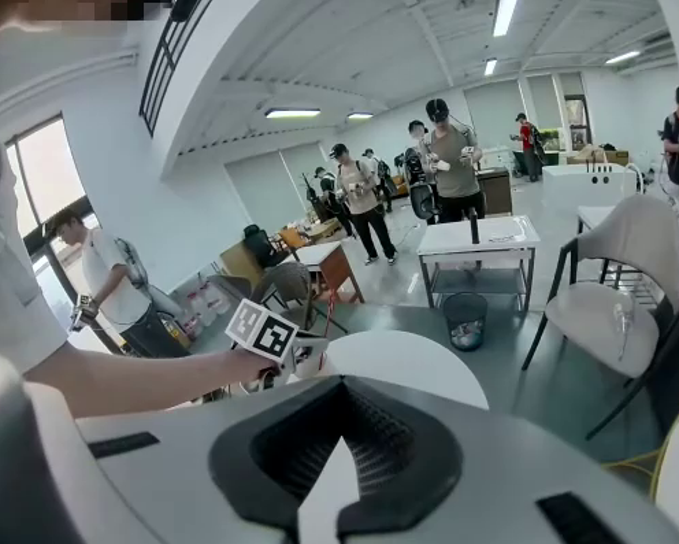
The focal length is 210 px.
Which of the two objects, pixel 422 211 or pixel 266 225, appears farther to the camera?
pixel 266 225

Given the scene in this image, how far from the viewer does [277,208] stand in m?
4.621

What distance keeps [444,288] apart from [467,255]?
1.164ft

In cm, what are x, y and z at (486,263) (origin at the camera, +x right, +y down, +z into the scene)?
(141.2, -8.3, 172.9)

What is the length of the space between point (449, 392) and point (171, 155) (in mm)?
3747

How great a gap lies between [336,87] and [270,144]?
6.798ft

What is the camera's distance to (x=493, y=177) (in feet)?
7.682

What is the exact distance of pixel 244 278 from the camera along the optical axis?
159.7 centimetres

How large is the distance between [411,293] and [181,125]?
10.612 feet

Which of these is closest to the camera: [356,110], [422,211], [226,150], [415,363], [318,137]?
[415,363]

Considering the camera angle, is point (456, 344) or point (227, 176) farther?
point (227, 176)

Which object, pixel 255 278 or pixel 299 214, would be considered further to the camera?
pixel 299 214

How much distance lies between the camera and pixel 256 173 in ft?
13.738

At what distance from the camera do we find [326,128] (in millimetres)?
5495

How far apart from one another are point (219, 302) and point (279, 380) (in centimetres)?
334.4

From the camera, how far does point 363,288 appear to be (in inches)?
102.44

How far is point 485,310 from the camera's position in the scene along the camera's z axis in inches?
36.21

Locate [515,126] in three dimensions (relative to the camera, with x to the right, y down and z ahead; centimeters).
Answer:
(432.3, -363.3, 351.8)

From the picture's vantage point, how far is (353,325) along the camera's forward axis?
5.383 ft

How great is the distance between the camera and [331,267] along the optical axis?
1959 mm

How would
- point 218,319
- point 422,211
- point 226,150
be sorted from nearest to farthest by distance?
point 422,211 → point 218,319 → point 226,150

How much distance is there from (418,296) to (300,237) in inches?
108.45

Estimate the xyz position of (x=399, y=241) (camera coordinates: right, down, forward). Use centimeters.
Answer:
(101.0, -51.6, 341.0)
